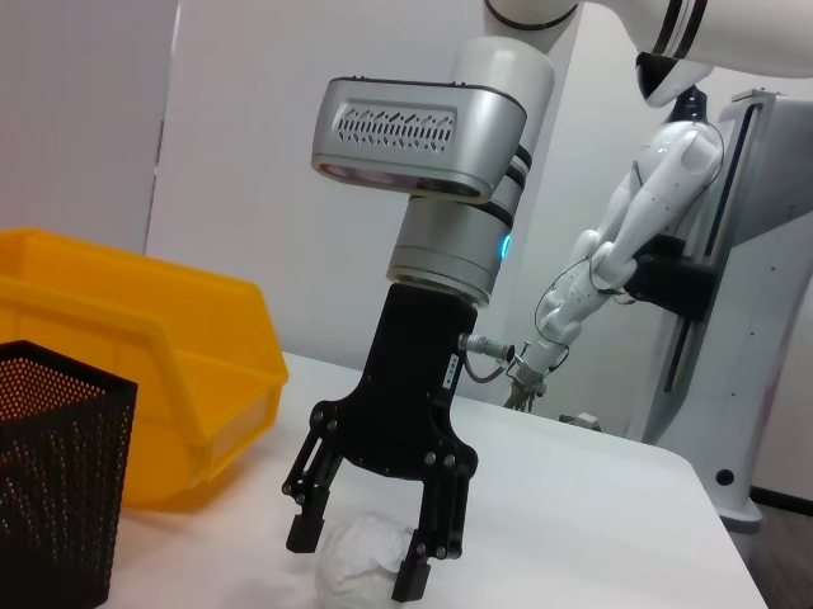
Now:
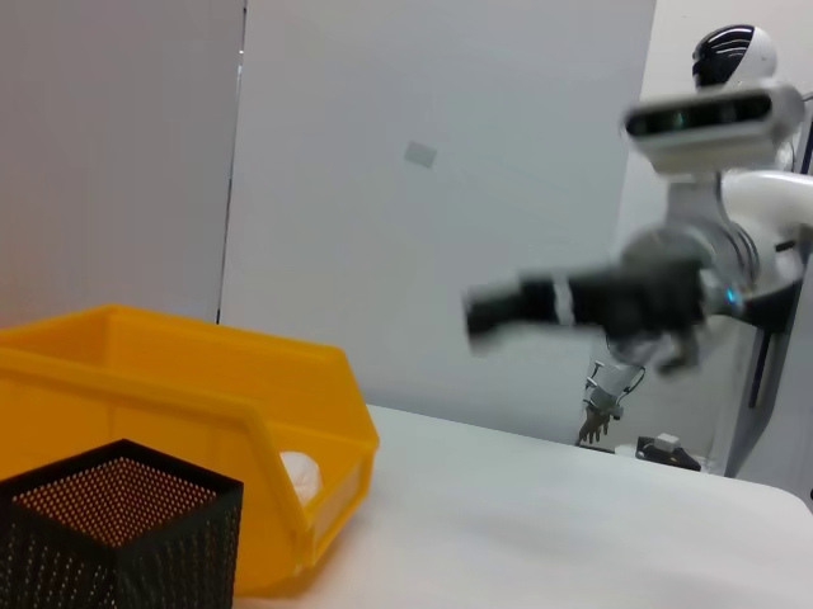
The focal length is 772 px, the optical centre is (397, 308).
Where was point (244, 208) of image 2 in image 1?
[176, 149]
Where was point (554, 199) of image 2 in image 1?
hidden
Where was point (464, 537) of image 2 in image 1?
[364, 471]
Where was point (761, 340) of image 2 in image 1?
[681, 328]
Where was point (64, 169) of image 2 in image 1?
out of view
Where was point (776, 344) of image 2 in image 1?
[694, 332]
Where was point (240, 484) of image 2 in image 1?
[133, 385]
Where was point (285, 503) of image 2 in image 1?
[184, 417]
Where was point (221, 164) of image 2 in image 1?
[155, 102]
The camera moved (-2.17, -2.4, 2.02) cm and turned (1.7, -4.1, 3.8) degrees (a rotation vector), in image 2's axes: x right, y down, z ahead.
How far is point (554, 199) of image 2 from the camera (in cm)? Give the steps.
In image 1: hidden, so can't triangulate
Estimated depth ~ 77.7 cm
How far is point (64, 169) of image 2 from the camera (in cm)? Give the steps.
In image 1: out of view, so can't triangulate
Estimated depth ~ 56.4 cm
